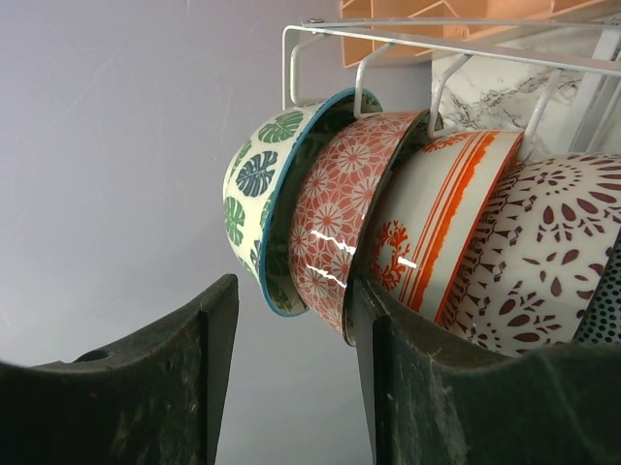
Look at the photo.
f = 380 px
- TCP lateral offset to the speckled bowl at 604,316: right 3.5 inches
- the speckled bowl at 604,316 camera range: 4.2 inches
